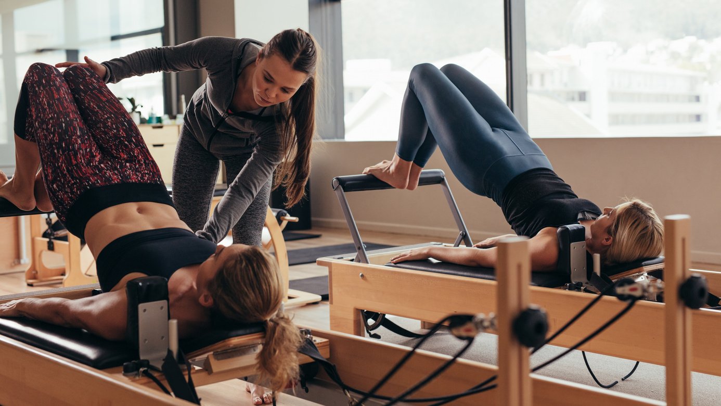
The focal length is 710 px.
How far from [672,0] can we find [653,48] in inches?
11.7

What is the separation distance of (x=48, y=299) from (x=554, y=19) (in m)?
4.08

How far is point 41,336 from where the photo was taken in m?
1.58

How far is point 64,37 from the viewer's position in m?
6.02

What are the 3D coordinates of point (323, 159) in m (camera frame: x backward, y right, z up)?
(-6.20, -0.33, 0.38)

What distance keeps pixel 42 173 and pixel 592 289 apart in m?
1.73

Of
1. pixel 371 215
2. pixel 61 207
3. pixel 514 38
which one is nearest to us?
pixel 61 207

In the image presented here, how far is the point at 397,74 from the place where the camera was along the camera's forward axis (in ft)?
19.9

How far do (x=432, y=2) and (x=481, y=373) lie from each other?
15.5ft

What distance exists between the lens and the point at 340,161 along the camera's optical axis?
19.9 ft

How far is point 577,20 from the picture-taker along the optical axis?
188 inches

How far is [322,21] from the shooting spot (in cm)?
642

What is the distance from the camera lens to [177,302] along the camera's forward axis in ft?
5.08

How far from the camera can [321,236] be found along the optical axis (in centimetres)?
566

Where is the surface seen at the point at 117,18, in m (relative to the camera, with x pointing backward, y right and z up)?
(-6.32, -2.17, 1.64)

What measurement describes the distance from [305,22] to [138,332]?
5236 millimetres

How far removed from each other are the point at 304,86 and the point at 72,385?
1072 millimetres

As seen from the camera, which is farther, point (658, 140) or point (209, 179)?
point (658, 140)

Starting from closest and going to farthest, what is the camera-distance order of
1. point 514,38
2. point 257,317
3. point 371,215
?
1. point 257,317
2. point 514,38
3. point 371,215

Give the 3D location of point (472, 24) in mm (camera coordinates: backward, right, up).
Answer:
(-5426, 859, 1365)

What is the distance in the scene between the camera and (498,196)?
2.53 m

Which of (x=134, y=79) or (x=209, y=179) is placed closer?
(x=209, y=179)

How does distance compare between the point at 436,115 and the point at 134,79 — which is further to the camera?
the point at 134,79
